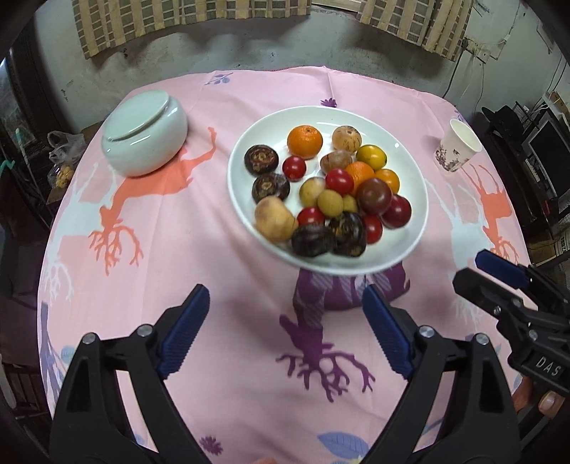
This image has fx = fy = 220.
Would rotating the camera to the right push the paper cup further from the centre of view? No.
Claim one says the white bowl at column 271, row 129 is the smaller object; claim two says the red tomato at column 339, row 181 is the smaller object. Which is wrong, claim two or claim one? Claim one.
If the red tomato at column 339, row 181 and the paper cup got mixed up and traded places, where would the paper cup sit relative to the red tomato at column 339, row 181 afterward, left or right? Left.
